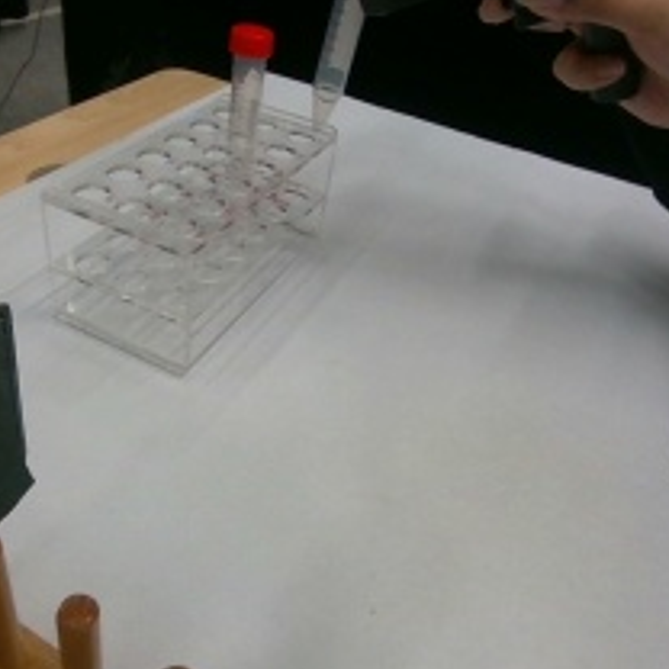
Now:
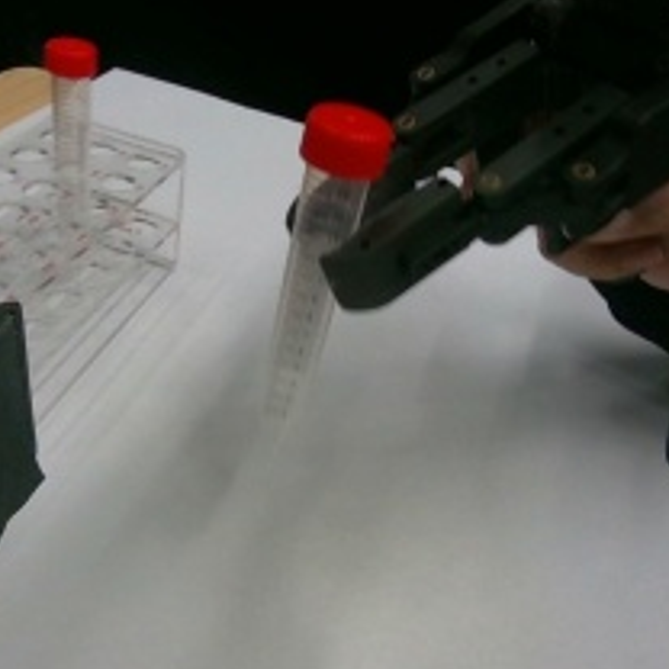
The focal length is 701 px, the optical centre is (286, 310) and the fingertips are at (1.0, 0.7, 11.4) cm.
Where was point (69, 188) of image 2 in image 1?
[239, 155]
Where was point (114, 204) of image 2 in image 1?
[277, 169]
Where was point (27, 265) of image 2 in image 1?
[212, 209]
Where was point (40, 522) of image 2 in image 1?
[187, 454]
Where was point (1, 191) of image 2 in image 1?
[185, 153]
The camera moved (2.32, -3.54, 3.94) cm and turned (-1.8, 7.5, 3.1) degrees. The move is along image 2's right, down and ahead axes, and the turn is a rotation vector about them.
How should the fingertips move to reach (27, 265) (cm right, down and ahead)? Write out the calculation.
Same point in image 1: (212, 209)
Lens distortion: small
Without the rotation = (212, 209) rotated by (1.8, -7.5, -3.1) degrees = (111, 191)
Shift in x = 111 - 27 = 84 px
Pixels from centre = 111 - 286 = -175 px
Depth = (focal length × move right - pixels from centre × move ahead) / shift = (701 × 2.32 - (-175) × 3.94) / 84 = (1626.32 - (-689.5)) / 84 = 2315.82 / 84 = 27.6 cm
Right of the camera = (x - centre x) × depth / focal length = (27 - 286) × 27.6 / 701 = -10.2 cm
Down from the camera = (y - centre y) × depth / focal length = (265 - 310) × 27.6 / 701 = -1.8 cm
From the fingertips = (right, down, depth) - fingertips = (-10.2, -1.8, 27.6) - (1.0, 0.7, 11.4) = (-11.2, -2.5, 16.2) cm
Would closing now pinch that exact spot? no
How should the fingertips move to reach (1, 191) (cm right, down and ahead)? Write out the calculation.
Same point in image 1: (185, 153)
Lens distortion: small
Without the rotation = (185, 153) rotated by (1.8, -7.5, -3.1) degrees = (78, 133)
Shift in x = 78 - 1 = 77 px
Pixels from centre = 78 - 286 = -208 px
Depth = (focal length × move right - pixels from centre × move ahead) / shift = (701 × 2.32 - (-208) × 3.94) / 77 = (1626.32 - (-819.52)) / 77 = 2445.84 / 77 = 31.8 cm
Right of the camera = (x - centre x) × depth / focal length = (1 - 286) × 31.8 / 701 = -12.9 cm
Down from the camera = (y - centre y) × depth / focal length = (191 - 310) × 31.8 / 701 = -5.4 cm
From the fingertips = (right, down, depth) - fingertips = (-12.9, -5.4, 31.8) - (1.0, 0.7, 11.4) = (-13.9, -6.1, 20.4) cm
Would closing now pinch that exact spot? no
